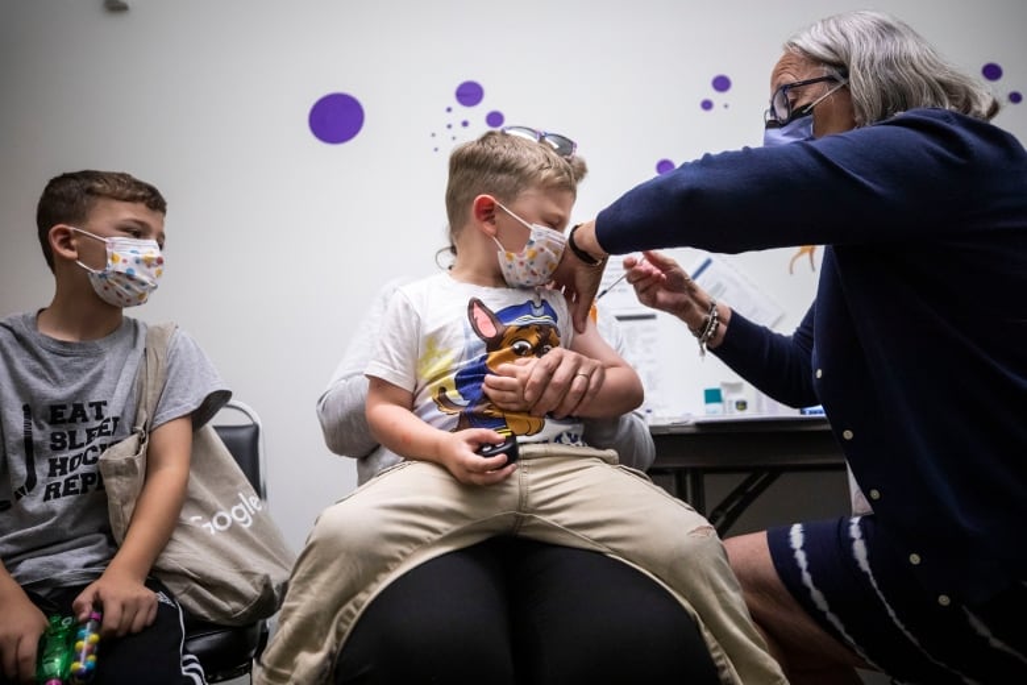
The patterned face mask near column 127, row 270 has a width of 0.12 meters.
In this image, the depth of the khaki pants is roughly 1.11 meters.
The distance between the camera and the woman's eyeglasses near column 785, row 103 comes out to 1.30 meters.
